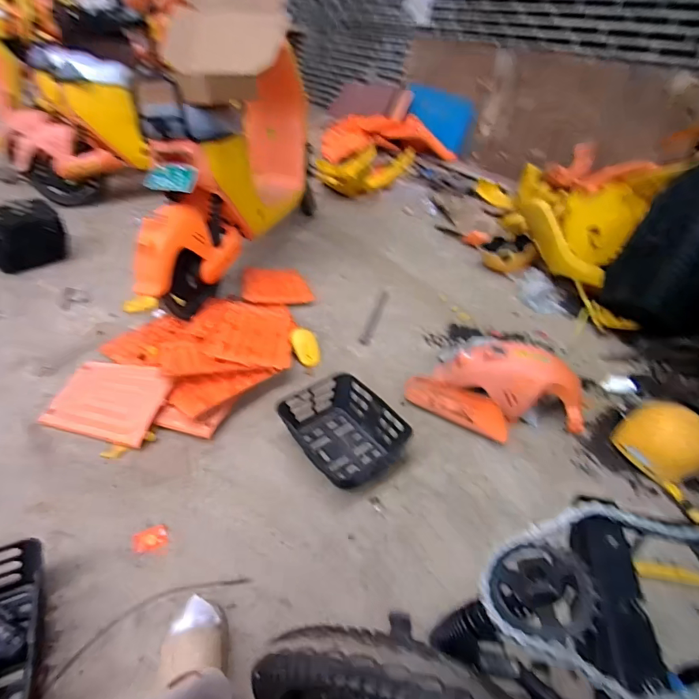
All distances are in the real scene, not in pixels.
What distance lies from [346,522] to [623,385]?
101.8 centimetres

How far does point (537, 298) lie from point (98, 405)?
63.96 inches

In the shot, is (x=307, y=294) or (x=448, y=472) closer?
(x=448, y=472)

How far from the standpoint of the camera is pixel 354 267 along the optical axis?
6.472 feet

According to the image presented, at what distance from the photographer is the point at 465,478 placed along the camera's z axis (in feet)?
3.874

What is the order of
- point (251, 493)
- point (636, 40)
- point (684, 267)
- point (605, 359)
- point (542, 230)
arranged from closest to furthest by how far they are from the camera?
point (251, 493), point (684, 267), point (605, 359), point (542, 230), point (636, 40)

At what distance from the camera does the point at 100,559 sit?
862 mm

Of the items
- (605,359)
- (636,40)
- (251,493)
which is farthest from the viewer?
(636,40)

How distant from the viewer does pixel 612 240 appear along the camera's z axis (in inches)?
67.22

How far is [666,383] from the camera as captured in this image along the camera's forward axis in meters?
1.361

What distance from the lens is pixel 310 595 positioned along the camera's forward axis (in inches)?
35.16

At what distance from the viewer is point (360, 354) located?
1.536 meters

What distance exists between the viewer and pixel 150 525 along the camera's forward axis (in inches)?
39.58

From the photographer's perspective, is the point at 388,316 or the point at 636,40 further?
the point at 636,40

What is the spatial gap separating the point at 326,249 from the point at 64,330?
1.131m

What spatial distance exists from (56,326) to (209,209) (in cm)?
69.0

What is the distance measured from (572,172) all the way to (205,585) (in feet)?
7.979

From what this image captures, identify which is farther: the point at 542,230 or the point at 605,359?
the point at 542,230

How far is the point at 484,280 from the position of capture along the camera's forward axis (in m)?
1.944

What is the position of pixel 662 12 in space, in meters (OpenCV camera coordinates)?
(1.395, -1.498, 1.902)

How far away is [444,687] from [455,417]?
87.9 cm

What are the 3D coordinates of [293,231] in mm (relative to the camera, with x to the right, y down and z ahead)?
(-284, -602, 2181)

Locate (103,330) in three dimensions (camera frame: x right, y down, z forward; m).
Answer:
(-0.885, -0.069, 1.537)
